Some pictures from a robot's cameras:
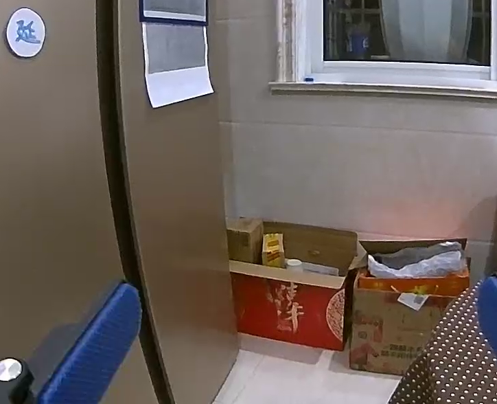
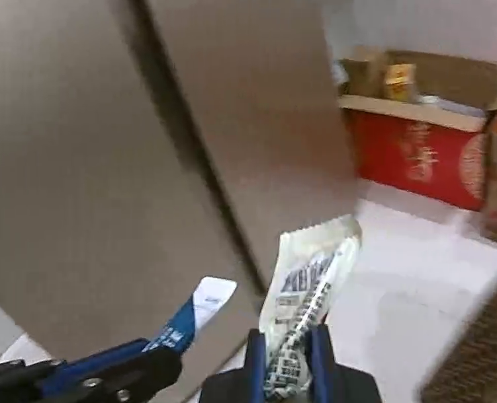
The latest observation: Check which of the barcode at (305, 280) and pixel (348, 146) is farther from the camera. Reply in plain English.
Comparing pixel (348, 146) and the barcode at (305, 280), the more distant object is pixel (348, 146).

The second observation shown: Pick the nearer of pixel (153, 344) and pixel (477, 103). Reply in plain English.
Between pixel (153, 344) and pixel (477, 103), the one more in the foreground is pixel (153, 344).

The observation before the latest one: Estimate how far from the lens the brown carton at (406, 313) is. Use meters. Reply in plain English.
The depth of the brown carton at (406, 313) is 1.23 m.

